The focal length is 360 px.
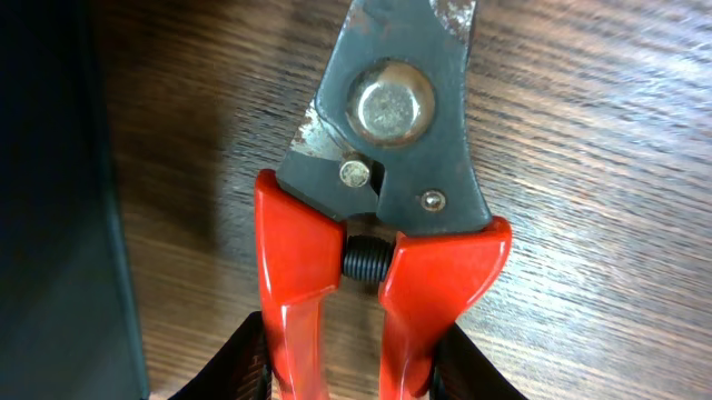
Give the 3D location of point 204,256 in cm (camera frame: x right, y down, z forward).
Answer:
(-4.2, 1.6, 10.2)

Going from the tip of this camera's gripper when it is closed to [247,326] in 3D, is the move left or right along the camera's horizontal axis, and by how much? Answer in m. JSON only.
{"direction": "left", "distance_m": 0.024}

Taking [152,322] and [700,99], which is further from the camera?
[152,322]

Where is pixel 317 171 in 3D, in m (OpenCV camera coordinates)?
(-0.006, -0.005, 0.066)

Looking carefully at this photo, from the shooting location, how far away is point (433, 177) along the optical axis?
0.06 meters

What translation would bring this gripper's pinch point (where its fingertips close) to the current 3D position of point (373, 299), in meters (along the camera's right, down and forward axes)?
(0.006, -0.007, 0.006)

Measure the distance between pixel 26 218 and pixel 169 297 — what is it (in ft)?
0.17

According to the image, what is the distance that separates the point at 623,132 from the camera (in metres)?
0.07

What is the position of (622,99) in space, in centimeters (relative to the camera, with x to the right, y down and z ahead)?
(5.0, -1.9, 6.7)

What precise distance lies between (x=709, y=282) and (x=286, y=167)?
0.10 metres

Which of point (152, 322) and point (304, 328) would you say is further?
point (152, 322)

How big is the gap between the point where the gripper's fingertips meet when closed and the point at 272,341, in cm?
2.3

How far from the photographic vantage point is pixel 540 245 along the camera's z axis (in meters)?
0.09

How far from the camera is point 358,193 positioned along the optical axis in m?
0.07

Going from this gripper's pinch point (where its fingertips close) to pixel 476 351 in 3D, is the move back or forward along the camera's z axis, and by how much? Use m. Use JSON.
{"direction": "back", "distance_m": 0.024}

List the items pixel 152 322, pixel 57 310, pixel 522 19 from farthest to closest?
pixel 152 322 → pixel 57 310 → pixel 522 19

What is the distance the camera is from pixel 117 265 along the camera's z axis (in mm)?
103

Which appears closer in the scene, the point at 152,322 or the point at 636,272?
the point at 636,272

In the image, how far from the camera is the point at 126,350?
11.8cm

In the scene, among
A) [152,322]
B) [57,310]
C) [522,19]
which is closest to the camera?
[522,19]

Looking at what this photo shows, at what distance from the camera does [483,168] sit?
77mm

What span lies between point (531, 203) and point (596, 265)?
0.081ft

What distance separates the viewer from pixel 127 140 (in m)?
0.09

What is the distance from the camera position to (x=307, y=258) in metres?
0.07

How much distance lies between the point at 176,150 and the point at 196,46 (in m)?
0.03

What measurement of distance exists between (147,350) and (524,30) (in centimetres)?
14.9

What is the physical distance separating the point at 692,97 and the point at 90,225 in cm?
13.1
